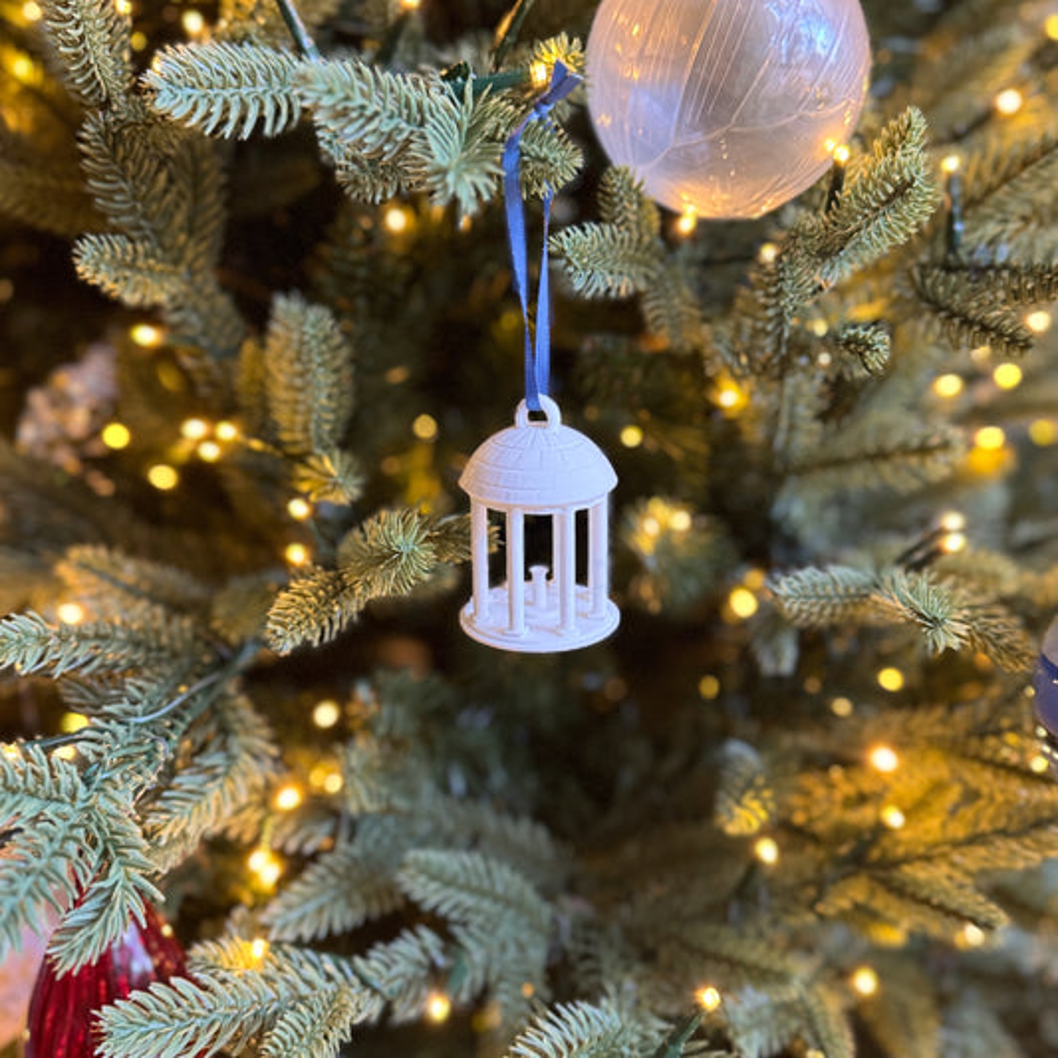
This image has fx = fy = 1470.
i need the depth for the ornament dome roof
(Unit: cm) Tell me briefly.
Roughly 37.1 cm.
Grasp planning: width of the ornament dome roof? (Unit: cm) Tell me briefly.
I'd estimate 3.7 cm.
The white rotunda ornament located at <552, 499> width? (Unit: cm) Tell me briefly.
Around 3.5 cm across.
What's the distance from my viewpoint to the ornament base? (Unit: cm) Tell me briefly.
Around 40.4 cm.
Can you estimate how long the ornament base is? (Unit: cm) Tell me briefly.
Maybe 4.4 cm.
How long is the blue ribbon hanger physically? (Unit: cm) Tell me briefly.
It's about 8.8 cm long.
